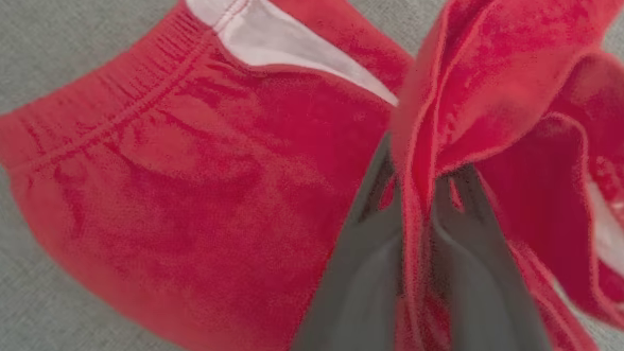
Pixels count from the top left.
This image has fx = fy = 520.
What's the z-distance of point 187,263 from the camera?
18.0 centimeters.
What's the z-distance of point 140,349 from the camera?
20.2 centimeters.
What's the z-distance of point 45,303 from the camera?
20.3 centimeters.
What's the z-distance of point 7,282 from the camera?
20.3 centimeters.
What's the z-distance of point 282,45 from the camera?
18.6 centimeters.
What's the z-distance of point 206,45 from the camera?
19.0 centimeters.
